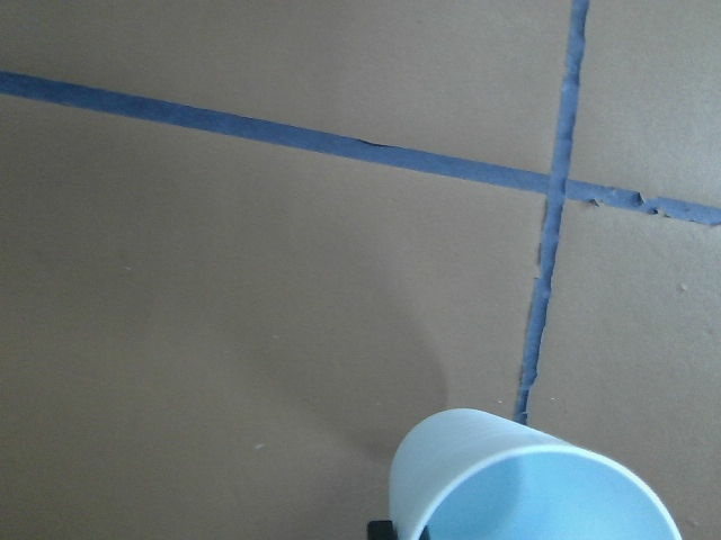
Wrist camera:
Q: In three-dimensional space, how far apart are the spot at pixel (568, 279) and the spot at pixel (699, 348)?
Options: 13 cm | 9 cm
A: 9 cm
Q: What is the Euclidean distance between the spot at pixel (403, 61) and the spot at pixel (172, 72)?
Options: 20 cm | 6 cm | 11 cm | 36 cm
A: 11 cm
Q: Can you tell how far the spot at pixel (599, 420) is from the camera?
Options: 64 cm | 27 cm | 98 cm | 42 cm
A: 27 cm
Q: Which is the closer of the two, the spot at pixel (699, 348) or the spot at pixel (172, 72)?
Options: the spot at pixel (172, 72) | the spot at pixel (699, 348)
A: the spot at pixel (172, 72)
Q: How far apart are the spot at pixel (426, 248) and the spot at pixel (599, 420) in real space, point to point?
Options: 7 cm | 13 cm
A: 13 cm
